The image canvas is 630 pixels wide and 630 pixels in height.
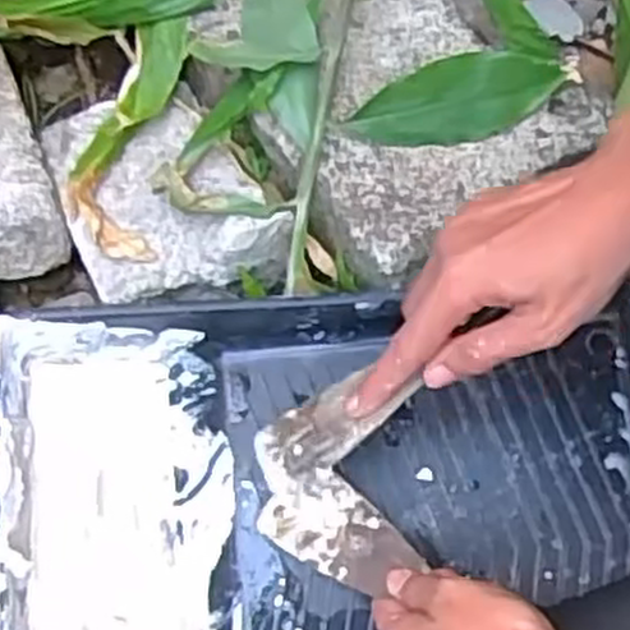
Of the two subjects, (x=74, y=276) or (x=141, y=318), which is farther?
(x=74, y=276)

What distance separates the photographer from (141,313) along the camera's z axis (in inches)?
20.17

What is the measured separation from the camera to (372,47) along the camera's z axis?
600 mm

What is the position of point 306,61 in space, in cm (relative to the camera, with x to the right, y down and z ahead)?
(-0.5, -14.3, 57.1)

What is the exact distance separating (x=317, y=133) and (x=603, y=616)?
1.018 feet

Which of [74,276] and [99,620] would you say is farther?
[74,276]

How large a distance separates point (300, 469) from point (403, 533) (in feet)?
0.289

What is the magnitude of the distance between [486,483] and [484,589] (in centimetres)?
11.6

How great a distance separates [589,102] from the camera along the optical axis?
1.930ft

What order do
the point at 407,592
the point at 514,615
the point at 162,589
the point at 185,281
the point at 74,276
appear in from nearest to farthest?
the point at 514,615 < the point at 407,592 < the point at 162,589 < the point at 185,281 < the point at 74,276

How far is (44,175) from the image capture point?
592 millimetres

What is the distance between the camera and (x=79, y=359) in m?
0.551

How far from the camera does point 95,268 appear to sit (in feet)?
1.932

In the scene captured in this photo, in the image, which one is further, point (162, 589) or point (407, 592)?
point (162, 589)

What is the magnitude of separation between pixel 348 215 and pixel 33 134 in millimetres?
210

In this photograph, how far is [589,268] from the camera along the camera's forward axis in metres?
0.409

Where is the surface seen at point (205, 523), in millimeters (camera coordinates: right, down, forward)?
(-60, 113, 529)

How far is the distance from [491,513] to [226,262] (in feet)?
0.668

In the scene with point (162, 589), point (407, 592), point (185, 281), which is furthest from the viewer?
point (185, 281)

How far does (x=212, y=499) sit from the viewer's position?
1.739ft

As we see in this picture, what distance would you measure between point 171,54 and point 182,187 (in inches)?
3.49

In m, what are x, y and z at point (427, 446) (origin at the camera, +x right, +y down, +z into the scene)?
(0.062, 0.073, 0.538)

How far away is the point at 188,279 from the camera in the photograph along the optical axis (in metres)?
0.579
